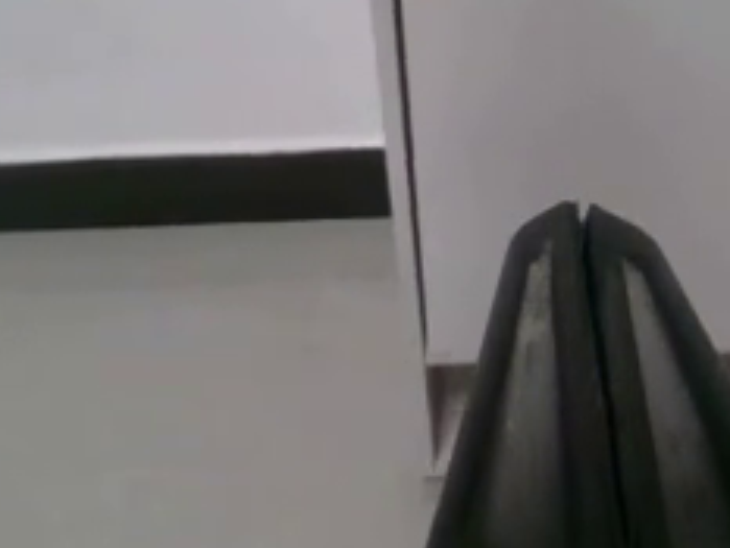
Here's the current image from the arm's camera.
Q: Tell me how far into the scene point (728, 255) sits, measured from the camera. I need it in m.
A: 0.465
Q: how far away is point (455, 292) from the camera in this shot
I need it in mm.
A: 483
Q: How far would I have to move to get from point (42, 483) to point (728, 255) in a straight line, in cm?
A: 42.5
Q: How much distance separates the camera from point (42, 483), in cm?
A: 64.1
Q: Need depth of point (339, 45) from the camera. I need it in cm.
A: 65.2
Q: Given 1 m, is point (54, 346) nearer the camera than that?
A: yes
